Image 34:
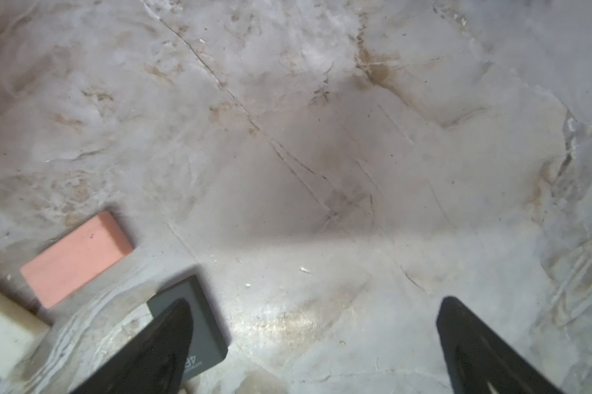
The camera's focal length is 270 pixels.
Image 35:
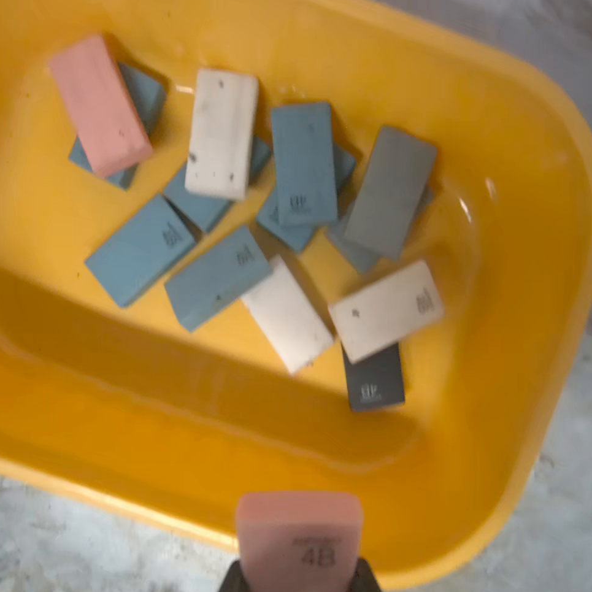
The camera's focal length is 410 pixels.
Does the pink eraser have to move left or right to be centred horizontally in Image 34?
right

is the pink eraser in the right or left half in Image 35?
left

